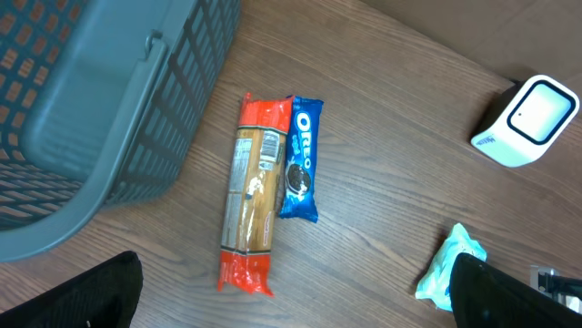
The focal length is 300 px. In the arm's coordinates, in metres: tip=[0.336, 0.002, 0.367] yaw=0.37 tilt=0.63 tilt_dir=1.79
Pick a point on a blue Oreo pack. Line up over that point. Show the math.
Blue Oreo pack: at (304, 128)
Where the gripper would land: (265, 227)
Offset right in the image: about 0.056 m
Offset up in the image: about 0.147 m
Image right, in the arm's axes = (cos(yaw), sin(yaw)) = (cos(0.37), sin(0.37)) = (0.932, 0.362)
Image up, in the arm's axes = (-sin(yaw), cos(yaw)) = (-0.362, 0.932)
Move = offset right * image right + offset up * image up = 0.056 * (0.932, 0.362) + 0.147 * (-0.362, 0.932) = (-0.001, 0.157) m
Goal = tip + move = (0.336, 0.002) + (-0.001, 0.157) = (0.335, 0.159) m
Distance to move = sqrt((-0.001)^2 + 0.157^2) = 0.157 m
Lined up before the move (within 0.02 m)? 0.157 >= 0.02, so no
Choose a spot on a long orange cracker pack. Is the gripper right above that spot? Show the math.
Long orange cracker pack: at (265, 114)
Where the gripper would land: (265, 227)
Offset right in the image: about -0.004 m
Offset up in the image: about 0.164 m
Image right, in the arm's axes = (cos(yaw), sin(yaw)) = (cos(0.37), sin(0.37)) = (0.932, 0.362)
Image up, in the arm's axes = (-sin(yaw), cos(yaw)) = (-0.362, 0.932)
Move = offset right * image right + offset up * image up = -0.004 * (0.932, 0.362) + 0.164 * (-0.362, 0.932) = (-0.063, 0.151) m
Goal = tip + move = (0.336, 0.002) + (-0.063, 0.151) = (0.273, 0.153) m
Distance to move = sqrt((-0.063)^2 + 0.151^2) = 0.164 m
Lined up (within 0.02 m)? 0.164 >= 0.02, so no
